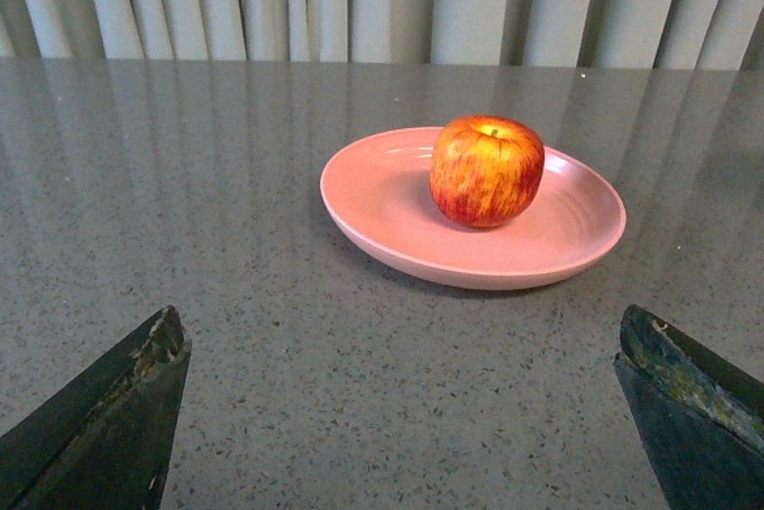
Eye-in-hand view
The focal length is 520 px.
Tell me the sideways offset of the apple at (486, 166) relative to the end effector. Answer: Right: 2.8 in.
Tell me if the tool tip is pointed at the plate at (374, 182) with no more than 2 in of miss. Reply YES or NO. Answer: NO.
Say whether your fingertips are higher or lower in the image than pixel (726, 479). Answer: Higher.
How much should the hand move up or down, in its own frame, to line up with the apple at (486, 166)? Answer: Down: 2.4 in.
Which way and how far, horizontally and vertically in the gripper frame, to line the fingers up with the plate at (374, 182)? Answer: Right: 0.5 in and down: 4.3 in.
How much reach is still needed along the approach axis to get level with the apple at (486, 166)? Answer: Approximately 7.6 in.
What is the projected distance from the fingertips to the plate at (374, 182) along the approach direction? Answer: Approximately 10.3 in.
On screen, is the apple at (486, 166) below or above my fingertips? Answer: Above.
